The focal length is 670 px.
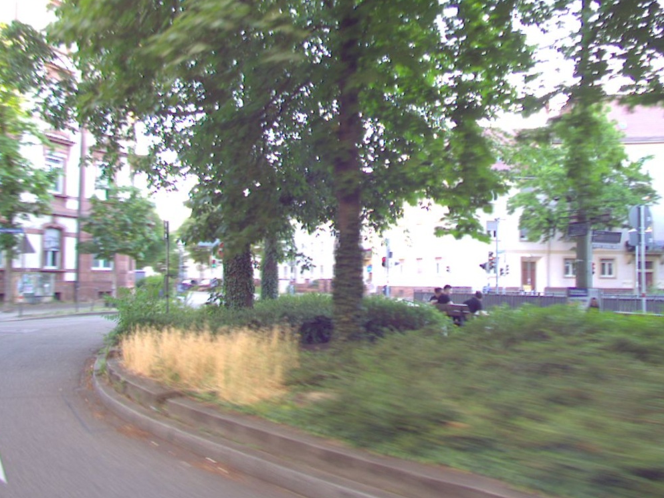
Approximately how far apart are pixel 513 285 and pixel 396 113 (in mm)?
46278

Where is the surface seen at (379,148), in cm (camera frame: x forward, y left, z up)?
(1232, -89, 180)

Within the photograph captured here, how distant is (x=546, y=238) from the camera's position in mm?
50999

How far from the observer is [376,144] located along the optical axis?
11800 millimetres

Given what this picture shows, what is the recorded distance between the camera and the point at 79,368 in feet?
38.7

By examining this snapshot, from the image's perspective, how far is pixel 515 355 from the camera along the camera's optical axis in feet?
25.2

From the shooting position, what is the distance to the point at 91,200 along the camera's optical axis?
110 ft

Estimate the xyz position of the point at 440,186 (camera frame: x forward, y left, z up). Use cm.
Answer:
(1102, -182, 102)

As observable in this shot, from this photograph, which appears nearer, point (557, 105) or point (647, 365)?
point (647, 365)

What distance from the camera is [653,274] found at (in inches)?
2131

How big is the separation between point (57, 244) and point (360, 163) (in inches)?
1163

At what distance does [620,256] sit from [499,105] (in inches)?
1880

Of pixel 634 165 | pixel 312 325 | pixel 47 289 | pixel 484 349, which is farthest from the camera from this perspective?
pixel 47 289

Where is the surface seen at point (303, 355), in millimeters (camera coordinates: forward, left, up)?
(10608, 422, -1642)

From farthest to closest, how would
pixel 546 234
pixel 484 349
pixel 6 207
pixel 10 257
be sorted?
pixel 546 234 > pixel 10 257 > pixel 6 207 > pixel 484 349

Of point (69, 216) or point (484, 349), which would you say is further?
point (69, 216)

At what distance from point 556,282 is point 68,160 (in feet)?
127

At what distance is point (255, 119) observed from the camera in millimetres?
9883

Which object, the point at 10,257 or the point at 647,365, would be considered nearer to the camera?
the point at 647,365

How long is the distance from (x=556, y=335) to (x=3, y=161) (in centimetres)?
2378

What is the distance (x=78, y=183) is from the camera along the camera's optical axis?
36.3 metres

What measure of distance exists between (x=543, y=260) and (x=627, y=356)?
5095 centimetres

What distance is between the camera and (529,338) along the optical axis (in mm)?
8917
